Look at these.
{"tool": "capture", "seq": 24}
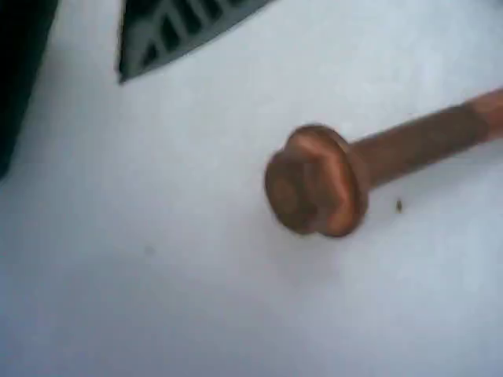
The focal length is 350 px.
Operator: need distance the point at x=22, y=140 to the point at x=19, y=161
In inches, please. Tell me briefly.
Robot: They're about 0.4 in apart.
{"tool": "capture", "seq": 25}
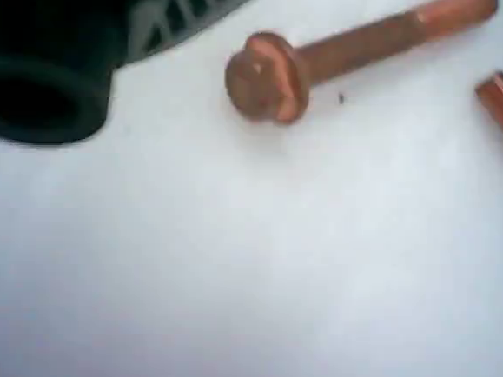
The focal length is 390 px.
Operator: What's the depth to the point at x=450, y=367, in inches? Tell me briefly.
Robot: 7.7 in.
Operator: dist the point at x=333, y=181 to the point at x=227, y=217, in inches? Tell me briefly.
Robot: It's about 2.2 in.
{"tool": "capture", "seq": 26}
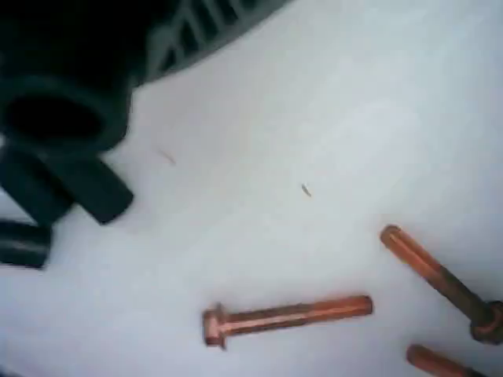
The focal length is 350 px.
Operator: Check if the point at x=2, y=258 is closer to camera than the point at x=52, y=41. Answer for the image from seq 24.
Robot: No.
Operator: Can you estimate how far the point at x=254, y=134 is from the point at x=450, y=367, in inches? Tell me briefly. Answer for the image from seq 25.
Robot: Roughly 5.9 in in a straight line.
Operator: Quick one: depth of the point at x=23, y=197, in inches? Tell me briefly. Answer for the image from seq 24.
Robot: The depth is 6.6 in.
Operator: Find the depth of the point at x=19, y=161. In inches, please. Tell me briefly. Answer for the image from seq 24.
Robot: It's about 6.4 in away.
